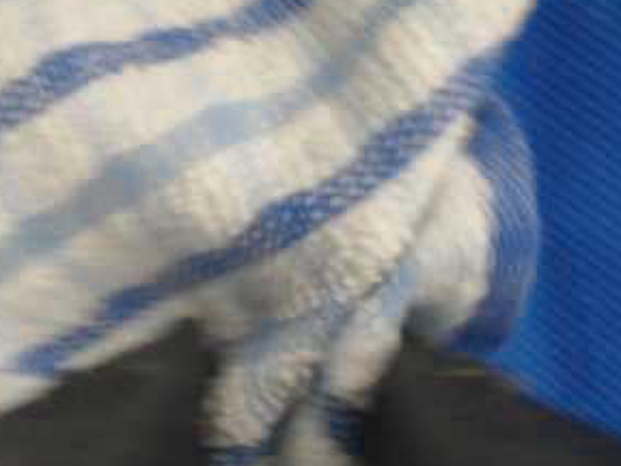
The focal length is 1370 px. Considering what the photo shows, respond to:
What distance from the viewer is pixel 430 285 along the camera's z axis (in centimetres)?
14.4

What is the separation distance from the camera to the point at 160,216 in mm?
147

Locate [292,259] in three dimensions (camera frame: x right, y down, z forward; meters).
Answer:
(-0.002, 0.003, 0.142)

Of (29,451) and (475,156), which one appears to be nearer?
(29,451)

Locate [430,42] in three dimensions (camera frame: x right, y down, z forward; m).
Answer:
(0.013, -0.020, 0.145)

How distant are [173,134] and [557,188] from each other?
4.7cm

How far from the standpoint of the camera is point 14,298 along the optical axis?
0.15m

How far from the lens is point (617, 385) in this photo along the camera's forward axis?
0.16 metres

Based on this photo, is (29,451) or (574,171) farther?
(574,171)

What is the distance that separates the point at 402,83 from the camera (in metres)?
0.14

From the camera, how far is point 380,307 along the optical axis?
137 mm

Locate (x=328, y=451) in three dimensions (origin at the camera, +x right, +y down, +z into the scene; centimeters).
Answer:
(0.2, 2.3, 14.0)

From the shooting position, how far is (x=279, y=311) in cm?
14.3

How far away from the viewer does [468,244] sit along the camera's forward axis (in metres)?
0.15

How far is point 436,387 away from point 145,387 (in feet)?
0.09

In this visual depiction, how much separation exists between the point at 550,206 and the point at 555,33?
0.069 ft

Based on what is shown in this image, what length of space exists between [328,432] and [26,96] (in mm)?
51

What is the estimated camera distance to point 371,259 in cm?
13.9

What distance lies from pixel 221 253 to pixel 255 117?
1.6 centimetres

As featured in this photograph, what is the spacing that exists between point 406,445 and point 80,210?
4.8 centimetres
